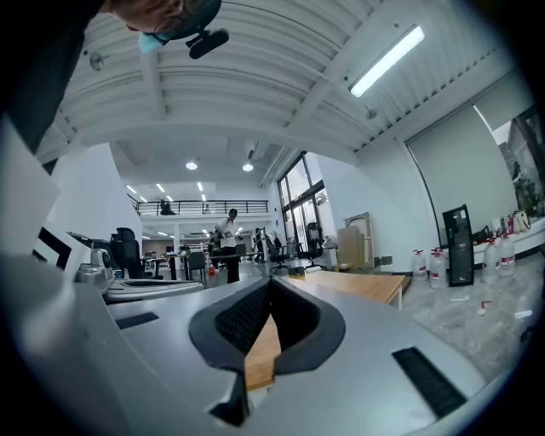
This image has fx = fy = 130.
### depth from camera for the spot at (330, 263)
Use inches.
Its depth is about 111 inches.

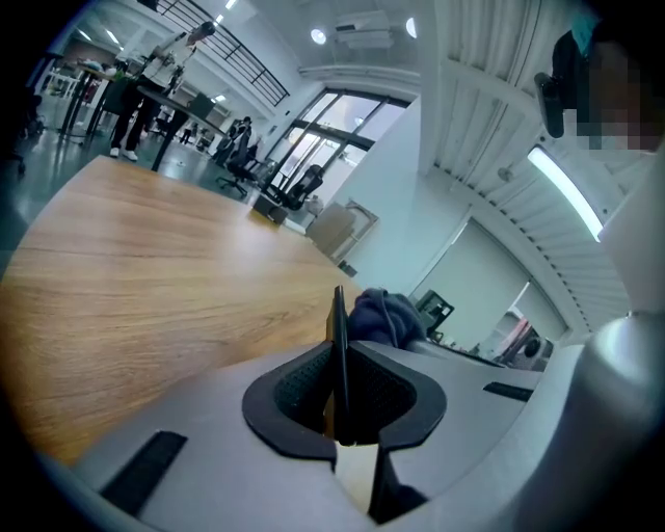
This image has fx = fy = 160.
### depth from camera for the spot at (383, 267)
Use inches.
Its depth is about 107 inches.

